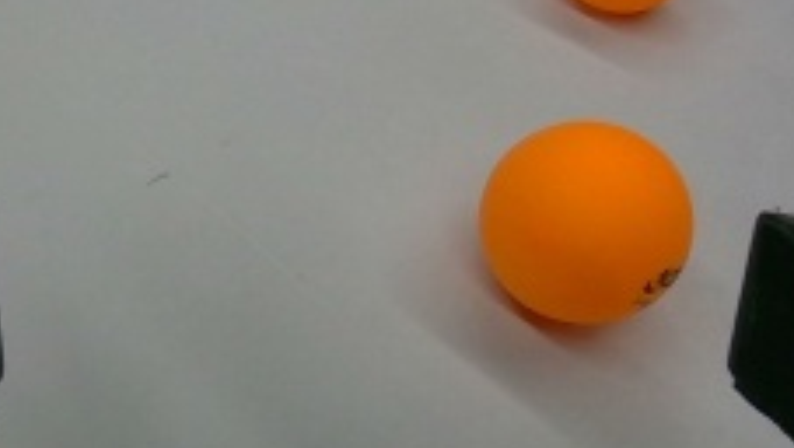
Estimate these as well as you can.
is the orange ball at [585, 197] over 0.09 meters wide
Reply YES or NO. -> NO
